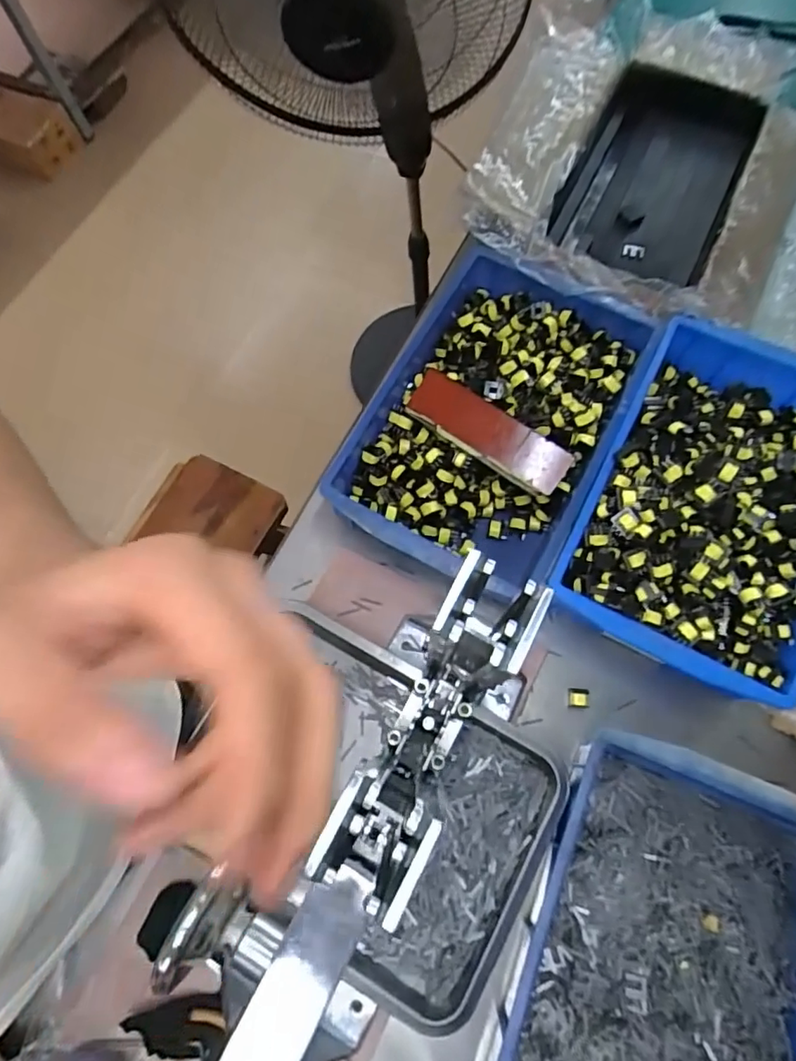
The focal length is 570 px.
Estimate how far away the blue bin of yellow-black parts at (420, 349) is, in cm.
63.4
